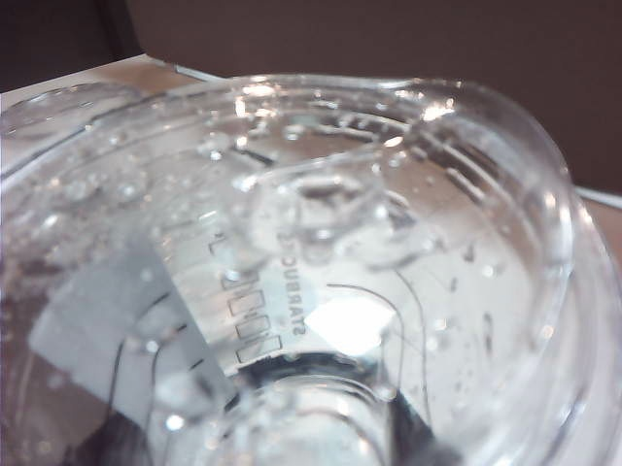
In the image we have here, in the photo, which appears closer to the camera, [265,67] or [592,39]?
[592,39]

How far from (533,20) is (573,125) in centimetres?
9.6

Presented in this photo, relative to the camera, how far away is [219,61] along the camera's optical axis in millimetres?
747

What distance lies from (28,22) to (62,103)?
295 millimetres

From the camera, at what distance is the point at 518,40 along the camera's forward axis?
15.12 inches

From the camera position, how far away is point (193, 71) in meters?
0.861

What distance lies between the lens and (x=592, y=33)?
341mm

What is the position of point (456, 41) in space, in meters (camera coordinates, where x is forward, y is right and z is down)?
(0.425, 0.134, -0.183)

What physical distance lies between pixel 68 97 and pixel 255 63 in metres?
0.404

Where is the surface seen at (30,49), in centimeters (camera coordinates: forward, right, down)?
(96.5, -62.5, -39.7)

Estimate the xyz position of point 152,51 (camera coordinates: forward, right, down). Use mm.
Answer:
(910, -337, -369)

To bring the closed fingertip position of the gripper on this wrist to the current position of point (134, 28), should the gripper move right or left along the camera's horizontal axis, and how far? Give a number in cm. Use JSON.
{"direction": "left", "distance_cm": 36.3}

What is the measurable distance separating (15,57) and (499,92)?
3.302 ft

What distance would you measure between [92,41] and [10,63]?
18.7 cm

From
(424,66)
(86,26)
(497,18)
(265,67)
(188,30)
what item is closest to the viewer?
(497,18)

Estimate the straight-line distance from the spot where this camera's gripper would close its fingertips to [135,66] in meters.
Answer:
1.059

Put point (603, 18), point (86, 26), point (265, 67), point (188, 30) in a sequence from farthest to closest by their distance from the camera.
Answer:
point (86, 26)
point (188, 30)
point (265, 67)
point (603, 18)

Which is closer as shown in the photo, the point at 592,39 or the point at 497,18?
the point at 592,39

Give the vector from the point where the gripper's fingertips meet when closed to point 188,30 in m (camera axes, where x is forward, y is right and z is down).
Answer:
(0.669, -0.212, -0.384)

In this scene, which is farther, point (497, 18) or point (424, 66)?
point (424, 66)

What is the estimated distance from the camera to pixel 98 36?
3.453 feet

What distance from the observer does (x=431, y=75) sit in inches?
18.26

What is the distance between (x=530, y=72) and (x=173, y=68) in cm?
75.9

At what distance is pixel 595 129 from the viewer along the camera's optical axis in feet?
1.240

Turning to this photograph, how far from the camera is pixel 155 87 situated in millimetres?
843

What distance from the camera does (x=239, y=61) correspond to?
0.704 meters
